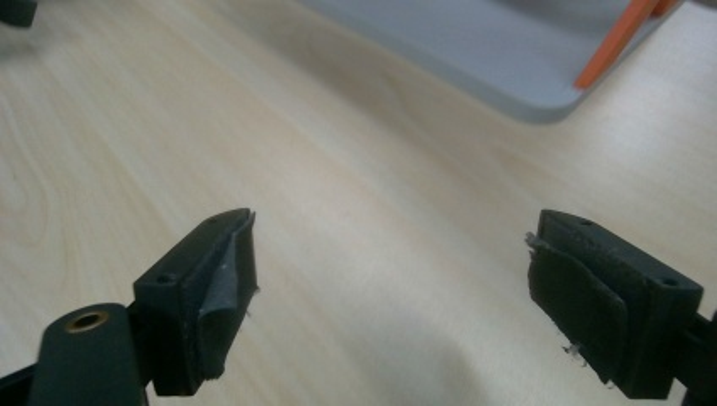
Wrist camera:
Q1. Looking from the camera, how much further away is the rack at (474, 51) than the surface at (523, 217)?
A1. The rack at (474, 51) sits deeper in the scene than the surface at (523, 217), by 0.066 m.

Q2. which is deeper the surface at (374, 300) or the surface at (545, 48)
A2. Comparing how far the surface at (374, 300) and the surface at (545, 48) are from the camera, the farther is the surface at (545, 48).

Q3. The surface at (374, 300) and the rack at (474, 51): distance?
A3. The rack at (474, 51) lies at a distance from the surface at (374, 300) of about 0.175 m.

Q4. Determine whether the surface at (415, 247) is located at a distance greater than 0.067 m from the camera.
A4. yes

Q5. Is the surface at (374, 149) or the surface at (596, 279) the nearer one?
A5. Between the surface at (374, 149) and the surface at (596, 279), the one closer to the camera is the surface at (596, 279).

